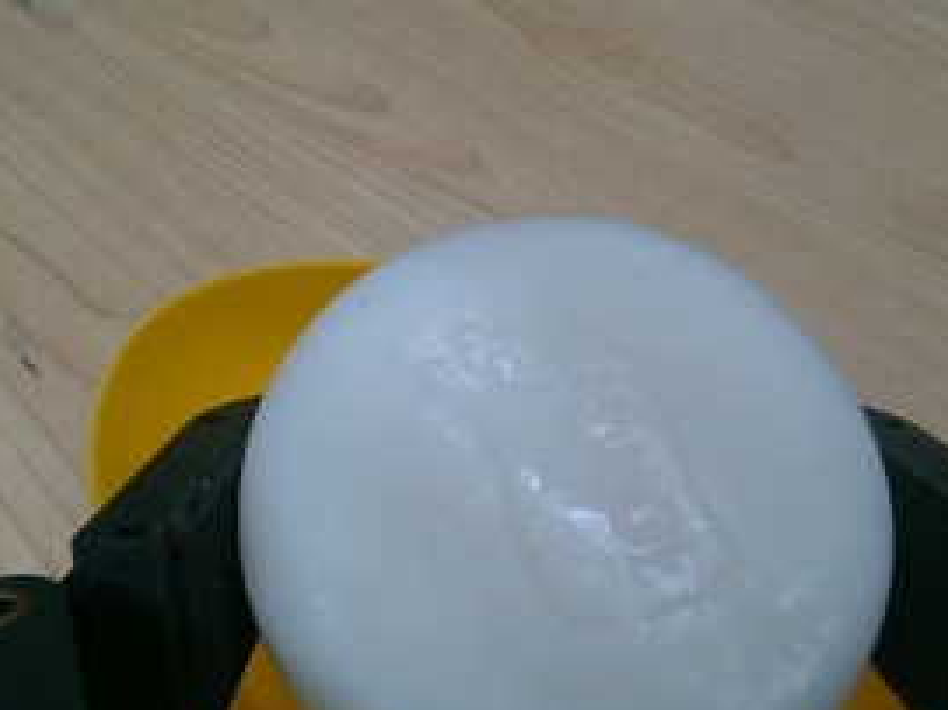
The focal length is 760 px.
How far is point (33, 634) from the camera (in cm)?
6.0
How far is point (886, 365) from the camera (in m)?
0.175
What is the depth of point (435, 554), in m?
0.061
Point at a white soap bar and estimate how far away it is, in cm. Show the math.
Location: (568, 508)
Endpoints: (243, 526), (890, 526)
Size in the image = 890 - 243 = 647 px
Real size: about 5.6 cm
Distance from the camera = focal length * real size / size in the image = 760 * 5.6 / 647 = 6.6 cm
